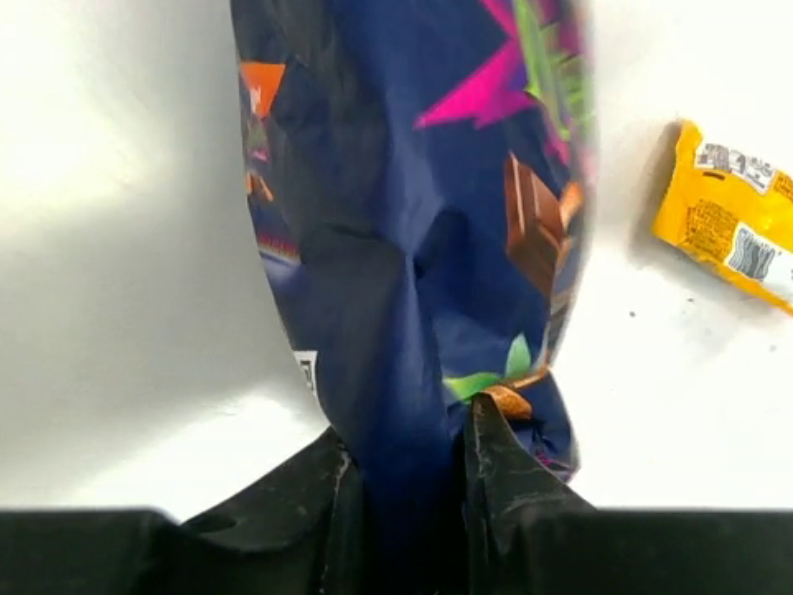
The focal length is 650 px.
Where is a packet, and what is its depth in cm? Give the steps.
Pixel: (734, 211)
Edge pixels: (728, 279), (784, 175)
Span in the image = √((784 - 728)² + (279 - 175)²) = 118 px
Physical span ≈ 5.5 cm
Depth = focal length × physical span / span in the image = 650 × 5.5 / 118 = 30.3 cm
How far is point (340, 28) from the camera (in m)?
0.104
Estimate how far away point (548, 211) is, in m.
0.126
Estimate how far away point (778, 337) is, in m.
0.357
